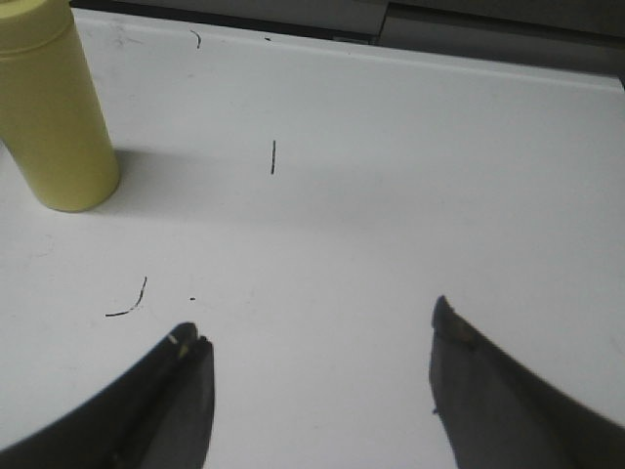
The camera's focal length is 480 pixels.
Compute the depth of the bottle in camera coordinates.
approximately 29.3 cm
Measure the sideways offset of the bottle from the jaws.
left 15.9 cm
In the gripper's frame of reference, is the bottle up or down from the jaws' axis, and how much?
up 2.2 cm
